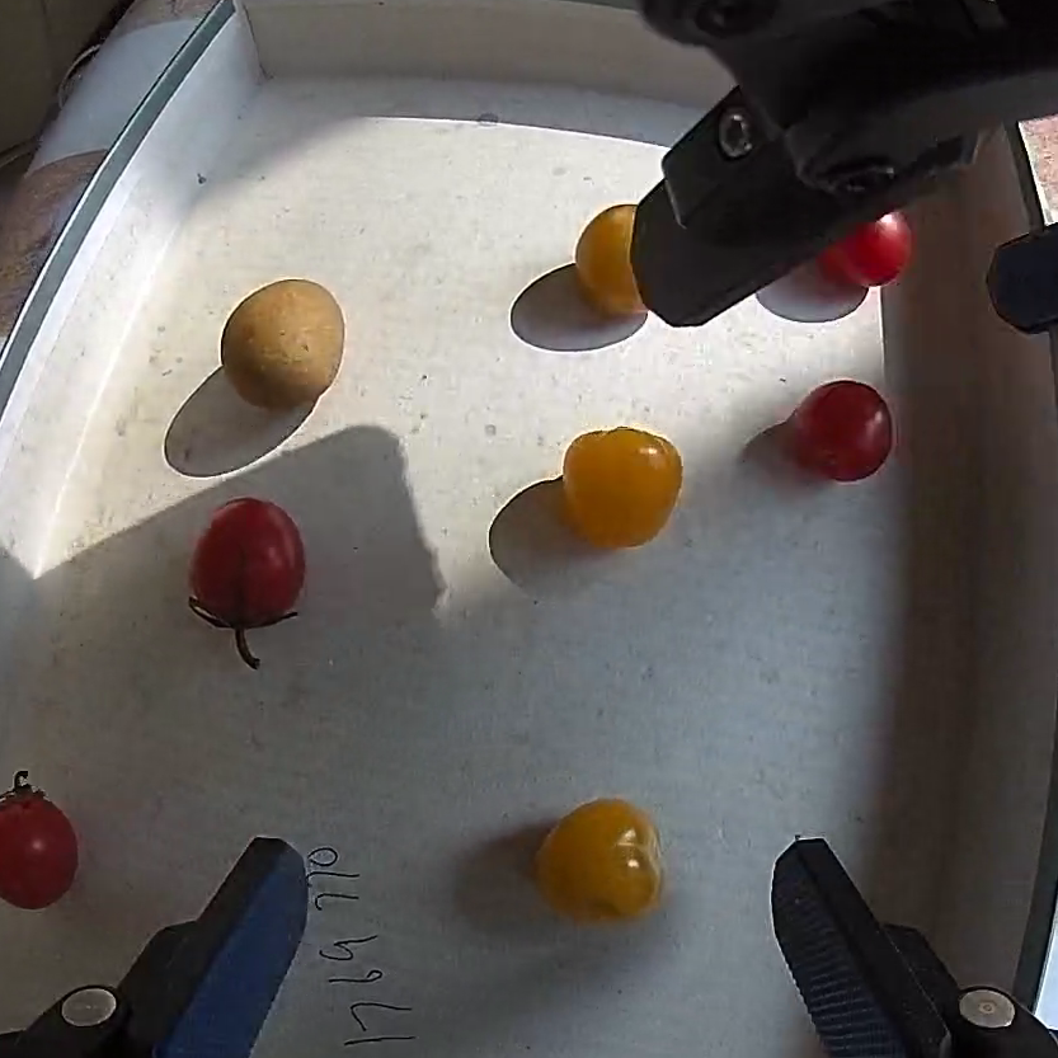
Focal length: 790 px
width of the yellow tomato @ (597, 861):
2.1 cm
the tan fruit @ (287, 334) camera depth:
13.2 cm
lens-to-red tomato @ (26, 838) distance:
12.2 cm
